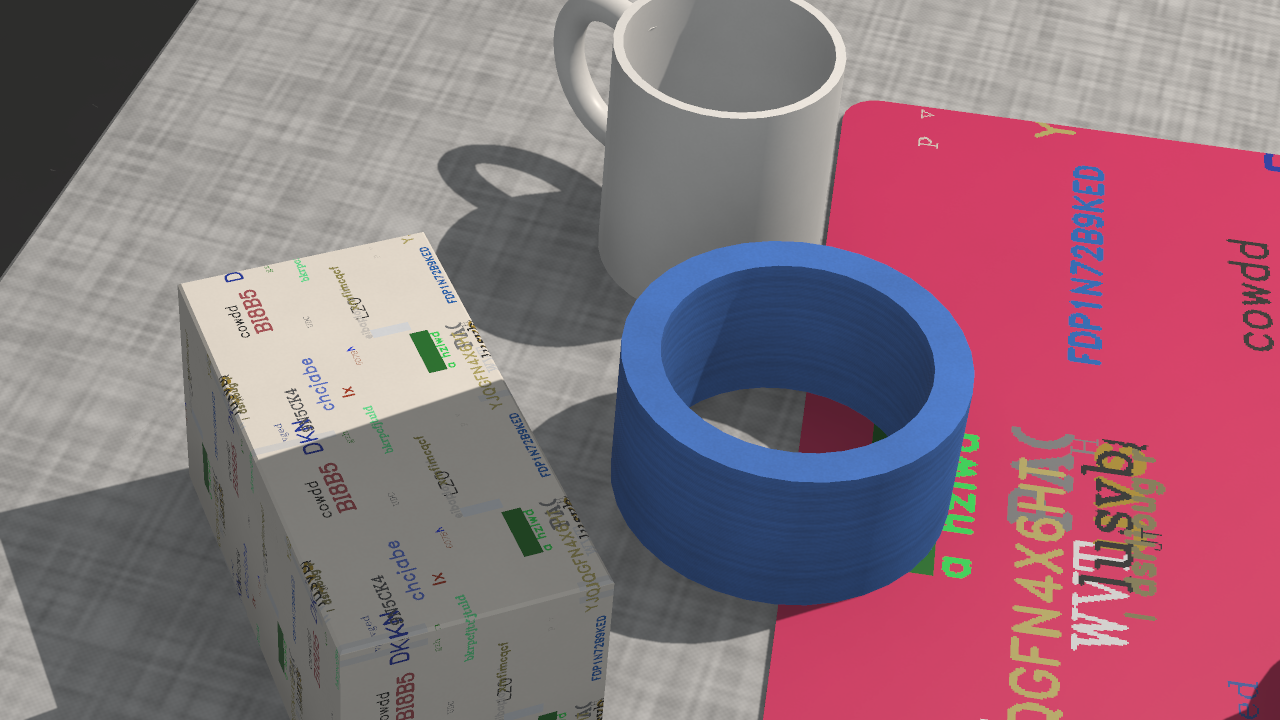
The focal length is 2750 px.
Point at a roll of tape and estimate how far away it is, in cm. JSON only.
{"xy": [779, 498], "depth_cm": 72.6}
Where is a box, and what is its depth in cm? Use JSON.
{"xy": [386, 496], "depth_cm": 67.5}
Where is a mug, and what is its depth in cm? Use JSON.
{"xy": [694, 153], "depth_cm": 79.9}
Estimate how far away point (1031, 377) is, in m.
0.828
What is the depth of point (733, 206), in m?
0.811
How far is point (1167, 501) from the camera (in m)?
0.793
